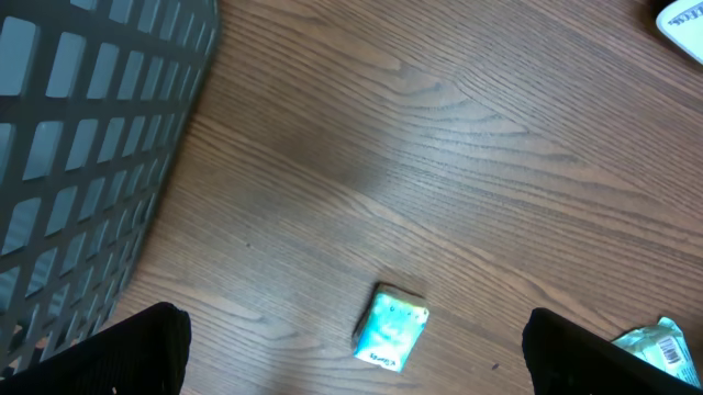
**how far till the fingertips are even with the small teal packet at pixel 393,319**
18.1 centimetres

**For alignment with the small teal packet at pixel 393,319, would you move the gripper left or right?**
Right

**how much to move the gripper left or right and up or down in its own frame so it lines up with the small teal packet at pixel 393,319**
3.9 centimetres to the right, 17.9 centimetres down

